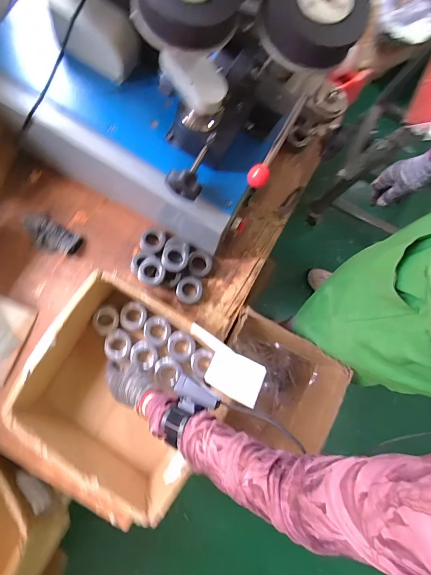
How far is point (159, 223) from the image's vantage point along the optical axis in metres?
0.718

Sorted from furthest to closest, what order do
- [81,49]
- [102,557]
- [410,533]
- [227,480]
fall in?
[102,557] > [81,49] > [227,480] > [410,533]

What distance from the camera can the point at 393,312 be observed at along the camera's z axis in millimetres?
536

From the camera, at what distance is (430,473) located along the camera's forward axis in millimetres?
250

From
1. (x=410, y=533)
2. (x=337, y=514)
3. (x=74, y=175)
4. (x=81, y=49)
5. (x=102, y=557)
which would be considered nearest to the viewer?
(x=410, y=533)

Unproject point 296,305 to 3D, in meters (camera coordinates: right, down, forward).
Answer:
(0.336, 0.074, 1.436)

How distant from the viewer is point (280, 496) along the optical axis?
331 millimetres

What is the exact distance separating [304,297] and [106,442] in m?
1.083

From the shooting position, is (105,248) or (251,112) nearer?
(251,112)

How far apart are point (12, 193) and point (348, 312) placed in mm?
875

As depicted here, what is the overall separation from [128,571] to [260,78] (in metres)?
1.871

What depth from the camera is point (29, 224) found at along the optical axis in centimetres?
67.1

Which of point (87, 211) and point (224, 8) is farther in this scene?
point (87, 211)

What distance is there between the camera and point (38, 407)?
558 mm

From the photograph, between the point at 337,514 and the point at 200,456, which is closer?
the point at 337,514

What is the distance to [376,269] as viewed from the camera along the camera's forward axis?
0.589 m

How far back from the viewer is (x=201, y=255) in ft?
2.344

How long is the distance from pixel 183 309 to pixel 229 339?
129 millimetres

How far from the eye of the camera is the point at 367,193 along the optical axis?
4.156ft

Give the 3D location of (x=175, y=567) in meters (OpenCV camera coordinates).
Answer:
(-0.198, 1.236, 1.359)

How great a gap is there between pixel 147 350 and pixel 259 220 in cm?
42.9

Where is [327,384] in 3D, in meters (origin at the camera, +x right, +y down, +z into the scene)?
(0.262, 0.236, 0.819)

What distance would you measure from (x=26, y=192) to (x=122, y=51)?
0.455 metres
